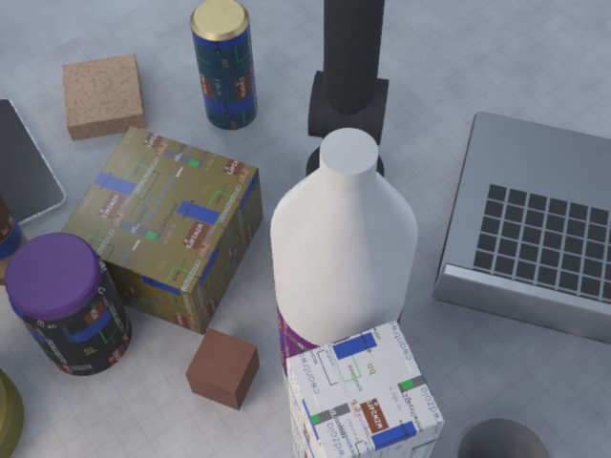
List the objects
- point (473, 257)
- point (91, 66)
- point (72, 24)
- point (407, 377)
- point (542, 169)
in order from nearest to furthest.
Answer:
point (407, 377) < point (473, 257) < point (542, 169) < point (91, 66) < point (72, 24)

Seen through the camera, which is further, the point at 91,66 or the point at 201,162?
the point at 91,66

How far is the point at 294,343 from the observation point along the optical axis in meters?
0.542

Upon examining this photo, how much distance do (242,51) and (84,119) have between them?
0.184 metres

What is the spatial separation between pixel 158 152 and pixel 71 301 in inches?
6.87

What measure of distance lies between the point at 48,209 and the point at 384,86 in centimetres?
34.0

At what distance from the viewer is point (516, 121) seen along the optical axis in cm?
79.8

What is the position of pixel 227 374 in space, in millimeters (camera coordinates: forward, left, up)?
(628, 62, -115)

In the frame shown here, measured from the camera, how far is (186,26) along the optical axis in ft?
2.914

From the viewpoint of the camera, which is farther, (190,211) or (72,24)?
(72,24)

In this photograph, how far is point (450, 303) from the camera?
2.318ft

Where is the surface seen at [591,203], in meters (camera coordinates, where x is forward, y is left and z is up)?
(0.746, -0.269, 0.024)

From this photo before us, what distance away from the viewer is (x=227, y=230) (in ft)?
2.165

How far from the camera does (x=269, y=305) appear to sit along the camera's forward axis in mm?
707

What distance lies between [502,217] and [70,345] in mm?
399

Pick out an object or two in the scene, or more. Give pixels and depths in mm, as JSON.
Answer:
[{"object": "box", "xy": [103, 96], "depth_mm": 804}, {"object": "jar", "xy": [69, 303], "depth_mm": 573}]

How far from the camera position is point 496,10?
0.897 metres

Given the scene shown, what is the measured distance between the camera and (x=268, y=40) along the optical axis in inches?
34.48
